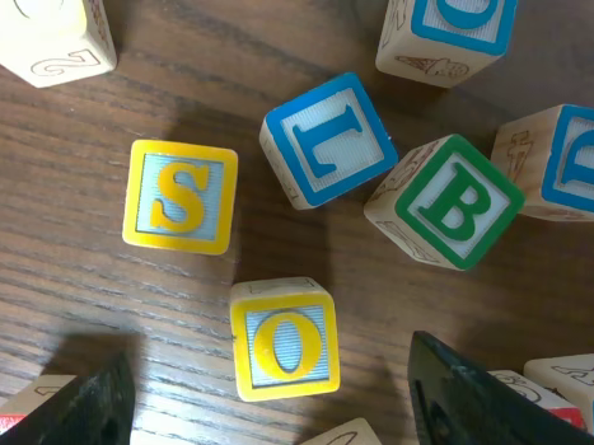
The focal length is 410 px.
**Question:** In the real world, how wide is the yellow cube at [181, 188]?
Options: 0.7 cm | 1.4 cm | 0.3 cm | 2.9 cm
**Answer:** 2.9 cm

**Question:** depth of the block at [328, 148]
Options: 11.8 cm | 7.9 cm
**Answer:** 11.8 cm

